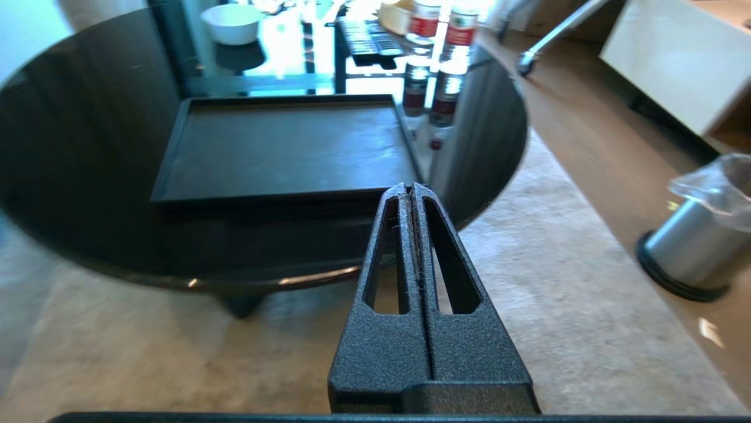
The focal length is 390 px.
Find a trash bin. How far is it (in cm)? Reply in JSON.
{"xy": [702, 237], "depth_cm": 86.5}
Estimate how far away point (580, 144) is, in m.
1.39
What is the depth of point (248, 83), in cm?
69.9
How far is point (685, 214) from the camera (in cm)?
89.0
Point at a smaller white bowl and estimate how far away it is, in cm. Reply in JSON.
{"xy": [233, 19], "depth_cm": 82.4}
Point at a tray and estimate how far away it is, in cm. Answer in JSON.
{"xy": [311, 148], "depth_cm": 57.0}
